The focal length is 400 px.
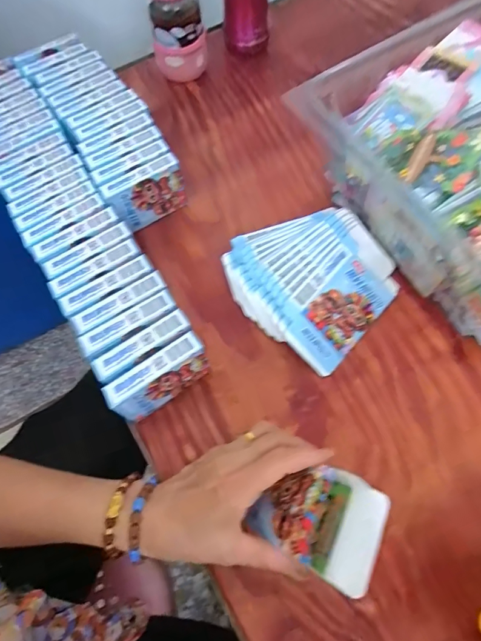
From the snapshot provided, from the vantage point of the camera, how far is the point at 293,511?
29.2 centimetres

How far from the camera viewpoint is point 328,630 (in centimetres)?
32.0

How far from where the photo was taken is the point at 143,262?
404 mm

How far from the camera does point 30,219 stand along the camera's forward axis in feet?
1.433

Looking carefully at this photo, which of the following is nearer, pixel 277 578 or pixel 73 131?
pixel 277 578

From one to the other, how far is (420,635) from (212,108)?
0.655m

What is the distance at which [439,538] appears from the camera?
347 mm

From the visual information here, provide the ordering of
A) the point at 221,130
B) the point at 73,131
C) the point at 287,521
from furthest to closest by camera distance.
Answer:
the point at 221,130 → the point at 73,131 → the point at 287,521

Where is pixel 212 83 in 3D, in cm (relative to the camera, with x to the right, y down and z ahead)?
(-4.3, -36.3, 61.9)

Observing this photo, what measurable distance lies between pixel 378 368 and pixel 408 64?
0.330 metres

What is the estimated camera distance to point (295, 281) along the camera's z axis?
417 millimetres

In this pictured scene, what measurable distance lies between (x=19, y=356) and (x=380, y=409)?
3.440 feet

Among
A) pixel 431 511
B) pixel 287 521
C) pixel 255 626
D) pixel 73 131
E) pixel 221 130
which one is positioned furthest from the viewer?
pixel 221 130

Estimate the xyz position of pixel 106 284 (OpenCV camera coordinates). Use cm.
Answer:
(-13.0, -3.5, 39.2)

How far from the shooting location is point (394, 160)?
395 mm

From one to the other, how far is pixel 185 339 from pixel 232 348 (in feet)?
0.244

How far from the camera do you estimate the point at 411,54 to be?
43.5 cm

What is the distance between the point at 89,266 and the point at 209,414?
7.44 inches

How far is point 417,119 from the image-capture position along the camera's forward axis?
39.6 cm

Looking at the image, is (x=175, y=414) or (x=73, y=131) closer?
(x=175, y=414)

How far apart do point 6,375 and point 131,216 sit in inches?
33.75

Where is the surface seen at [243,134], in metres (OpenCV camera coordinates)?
(0.004, -0.266, 0.579)

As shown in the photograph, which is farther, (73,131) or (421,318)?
(73,131)
